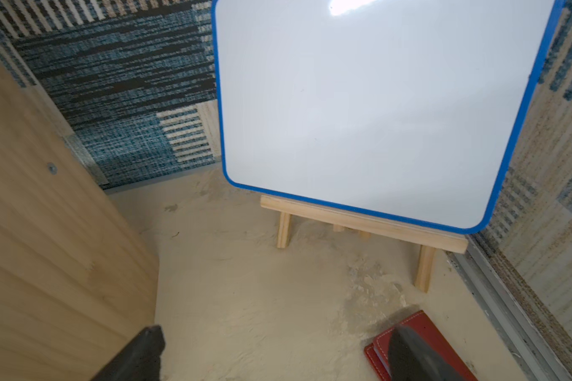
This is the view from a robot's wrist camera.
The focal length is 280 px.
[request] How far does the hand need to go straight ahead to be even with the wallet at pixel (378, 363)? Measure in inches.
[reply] Roughly 4.7 in.
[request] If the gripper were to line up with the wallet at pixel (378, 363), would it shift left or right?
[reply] That's right.
